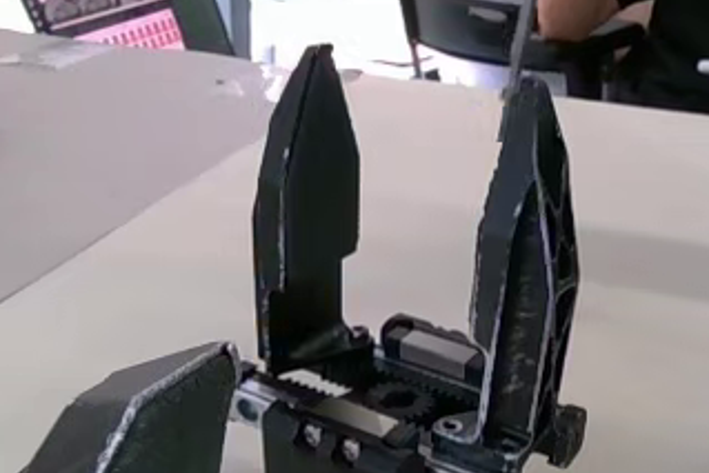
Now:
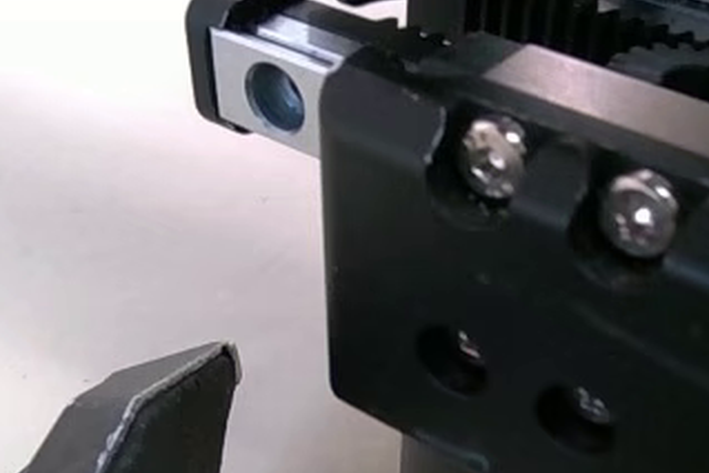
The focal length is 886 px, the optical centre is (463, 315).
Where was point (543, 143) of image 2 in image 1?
[326, 431]
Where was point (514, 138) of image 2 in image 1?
[318, 431]
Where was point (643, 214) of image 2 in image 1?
[351, 450]
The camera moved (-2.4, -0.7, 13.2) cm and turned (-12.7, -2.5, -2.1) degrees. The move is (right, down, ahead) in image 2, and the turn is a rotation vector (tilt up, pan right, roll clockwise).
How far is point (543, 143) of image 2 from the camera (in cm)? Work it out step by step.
Match in image 1: (326, 431)
Lens distortion: small
Without the rotation = (326, 431) rotated by (12.7, 2.5, 2.1) degrees = (365, 229)
Shift in x = 365 - 543 = -178 px
Pixels from centre = 365 - 463 = -98 px
Depth = (focal length * move right - pixels from centre * move ahead) / shift = (886 * (-2.4) - (-98) * 13.2) / (-178) = (-2126.4 - (-1293.6)) / (-178) = -832.8 / (-178) = 4.7 cm
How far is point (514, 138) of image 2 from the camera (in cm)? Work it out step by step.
Match in image 1: (318, 431)
Lens distortion: small
Without the rotation = (318, 431) rotated by (12.7, 2.5, 2.1) degrees = (358, 229)
Shift in x = 358 - 514 = -156 px
Pixels from centre = 358 - 463 = -105 px
Depth = (focal length * move right - pixels from centre * move ahead) / shift = (886 * (-2.4) - (-105) * 13.2) / (-156) = (-2126.4 - (-1386)) / (-156) = -740.4 / (-156) = 4.7 cm
